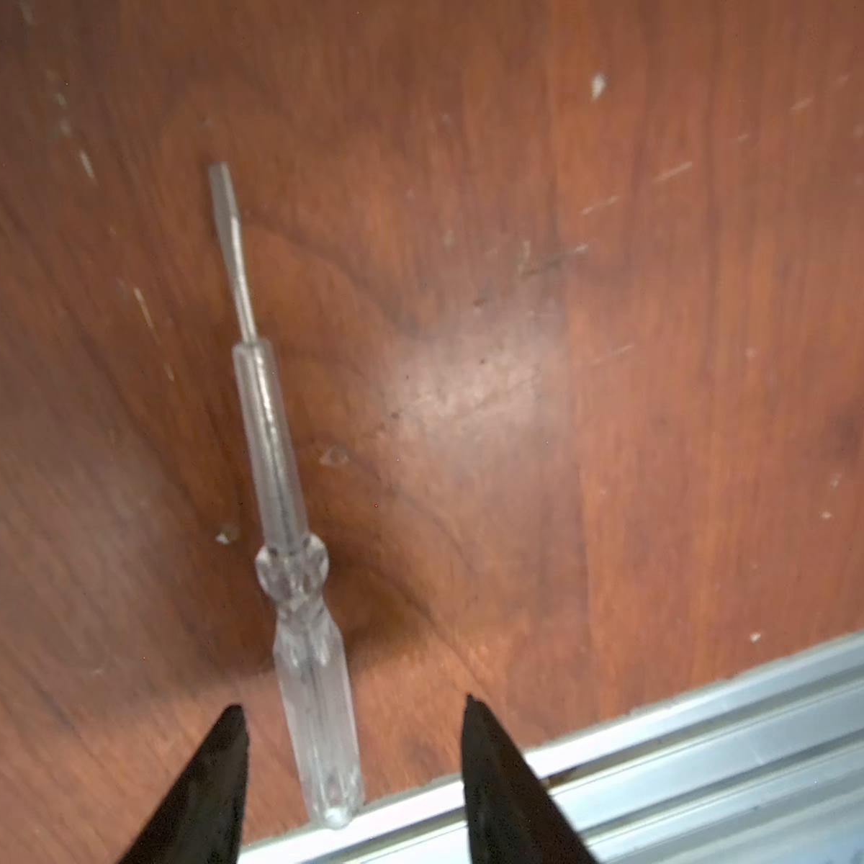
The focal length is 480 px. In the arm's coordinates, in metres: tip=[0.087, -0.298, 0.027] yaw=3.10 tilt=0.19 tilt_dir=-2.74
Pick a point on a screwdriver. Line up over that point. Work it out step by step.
Screwdriver: at (288, 516)
Spot straight below the gripper: (351, 655)
Error right in the picture ≈ -0.011 m
Error up in the picture ≈ 0.036 m
Picture right, in the arm's axes = (cos(yaw), sin(yaw)) = (cos(3.10), sin(3.10)) = (-0.999, 0.042)
Picture up, in the arm's axes = (-sin(yaw), cos(yaw)) = (-0.042, -0.999)
Move = error right × picture right + error up × picture up = -0.011 × (-0.999, 0.042) + 0.036 × (-0.042, -0.999) = (0.009, -0.036) m
Goal = tip + move = (0.087, -0.298) + (0.009, -0.036) = (0.096, -0.334) m
Distance to move = √(0.009² + (-0.036)²) = 0.037 m
Lined up before moving (within 0.02 m)? 0.037 ≥ 0.02, so no
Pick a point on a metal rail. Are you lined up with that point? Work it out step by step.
Metal rail: at (799, 718)
Spot straight below the gripper: (351, 655)
Error right in the picture ≈ 0.137 m
Error up in the picture ≈ -0.047 m
Picture right, in the arm's axes = (cos(yaw), sin(yaw)) = (cos(3.10), sin(3.10)) = (-0.999, 0.042)
Picture up, in the arm's axes = (-sin(yaw), cos(yaw)) = (-0.042, -0.999)
Move = error right × picture right + error up × picture up = 0.137 × (-0.999, 0.042) + (-0.047) × (-0.042, -0.999) = (-0.135, 0.053) m
Goal = tip + move = (0.087, -0.298) + (-0.135, 0.053) = (-0.048, -0.245) m
Distance to move = √((-0.135)² + 0.053²) = 0.145 m
Lined up (within 0.02 m)? 0.145 ≥ 0.02, so no
